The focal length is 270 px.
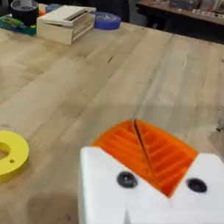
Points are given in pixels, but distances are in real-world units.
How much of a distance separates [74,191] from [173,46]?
0.609 meters

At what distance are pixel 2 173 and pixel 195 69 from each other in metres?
0.556

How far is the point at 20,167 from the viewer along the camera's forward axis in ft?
1.114

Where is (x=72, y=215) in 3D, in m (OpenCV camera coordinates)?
(-0.046, 0.122, 0.311)

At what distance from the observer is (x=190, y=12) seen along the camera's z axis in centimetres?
166.3

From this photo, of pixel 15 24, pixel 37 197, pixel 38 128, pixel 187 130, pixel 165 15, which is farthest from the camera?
pixel 165 15

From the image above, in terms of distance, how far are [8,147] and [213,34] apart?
158.7 centimetres

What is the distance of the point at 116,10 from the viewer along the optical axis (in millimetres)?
1567

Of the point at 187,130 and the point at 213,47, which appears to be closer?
the point at 187,130

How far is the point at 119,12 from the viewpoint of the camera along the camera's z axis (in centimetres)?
158.5

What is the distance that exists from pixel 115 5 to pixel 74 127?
1.282 metres

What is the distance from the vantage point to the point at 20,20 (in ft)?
2.551

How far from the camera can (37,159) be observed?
1.218 ft

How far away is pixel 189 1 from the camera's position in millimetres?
1661

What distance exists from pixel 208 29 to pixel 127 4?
0.493 metres

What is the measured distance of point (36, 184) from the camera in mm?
336

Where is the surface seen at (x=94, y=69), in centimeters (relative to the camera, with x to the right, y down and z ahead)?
(-4.1, -9.9, 63.2)

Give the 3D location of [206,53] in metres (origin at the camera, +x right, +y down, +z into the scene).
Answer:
(0.266, -0.168, 0.818)

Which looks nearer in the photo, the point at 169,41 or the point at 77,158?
the point at 77,158

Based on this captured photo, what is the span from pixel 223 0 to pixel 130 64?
4.003ft

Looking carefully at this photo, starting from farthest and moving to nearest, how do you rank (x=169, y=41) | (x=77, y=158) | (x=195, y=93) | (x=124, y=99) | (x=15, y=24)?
(x=169, y=41) > (x=15, y=24) > (x=195, y=93) > (x=124, y=99) > (x=77, y=158)

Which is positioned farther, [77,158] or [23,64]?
[23,64]

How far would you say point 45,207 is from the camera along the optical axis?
312 millimetres
